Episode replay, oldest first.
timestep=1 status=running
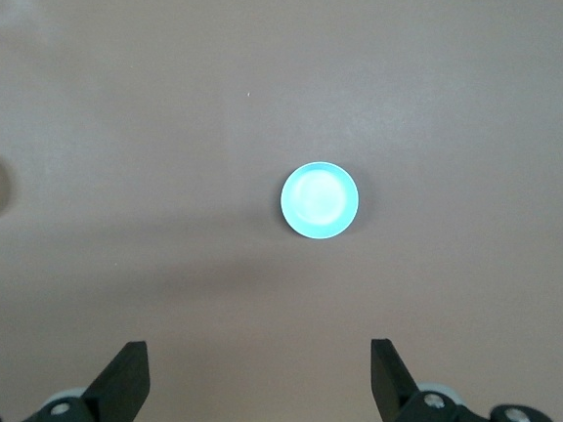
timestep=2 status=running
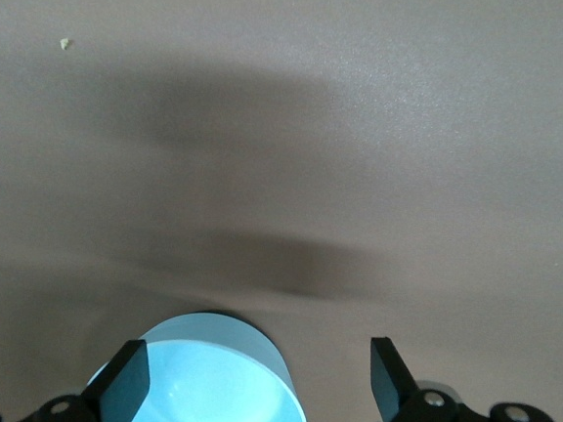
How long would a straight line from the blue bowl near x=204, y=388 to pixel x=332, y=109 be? 18.4 cm
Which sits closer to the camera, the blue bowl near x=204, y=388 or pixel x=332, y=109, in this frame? pixel x=332, y=109
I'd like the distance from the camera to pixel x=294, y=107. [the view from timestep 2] 19.2 cm
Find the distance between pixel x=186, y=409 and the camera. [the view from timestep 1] 69.2 cm
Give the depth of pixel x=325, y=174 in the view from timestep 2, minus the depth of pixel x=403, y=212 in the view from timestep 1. -42.7 cm
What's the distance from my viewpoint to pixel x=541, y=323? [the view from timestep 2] 22.0 cm
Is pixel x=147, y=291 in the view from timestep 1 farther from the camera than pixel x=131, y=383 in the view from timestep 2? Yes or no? yes
